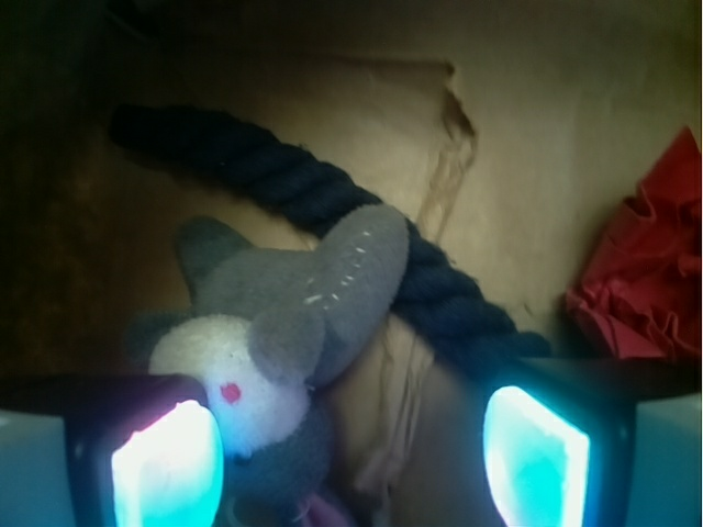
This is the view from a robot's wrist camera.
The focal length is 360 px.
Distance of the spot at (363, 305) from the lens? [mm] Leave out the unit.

85

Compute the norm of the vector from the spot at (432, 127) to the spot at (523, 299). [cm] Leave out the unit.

5.4

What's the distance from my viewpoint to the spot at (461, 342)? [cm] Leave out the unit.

9.3

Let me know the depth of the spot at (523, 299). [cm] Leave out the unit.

9.8

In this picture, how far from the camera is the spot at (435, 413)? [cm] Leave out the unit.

9.8

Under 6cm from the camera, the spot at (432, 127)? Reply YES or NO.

NO

